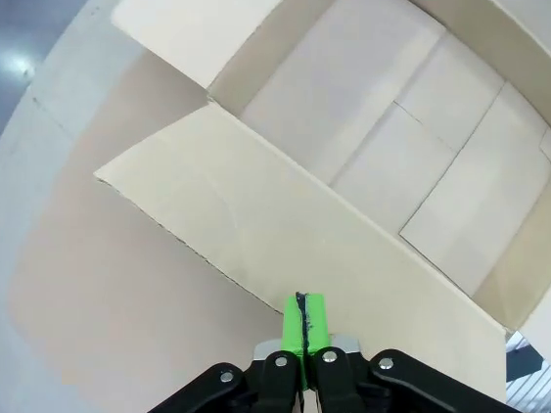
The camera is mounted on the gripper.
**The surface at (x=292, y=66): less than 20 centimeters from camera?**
No

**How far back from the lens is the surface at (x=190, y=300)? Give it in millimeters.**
399 millimeters

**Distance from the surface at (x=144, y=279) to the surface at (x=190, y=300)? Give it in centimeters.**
6.3 centimeters

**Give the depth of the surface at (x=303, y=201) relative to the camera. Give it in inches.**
10.2 inches

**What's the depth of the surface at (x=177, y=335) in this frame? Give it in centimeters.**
40.3 centimeters

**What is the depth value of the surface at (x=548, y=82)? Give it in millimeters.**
288 millimeters

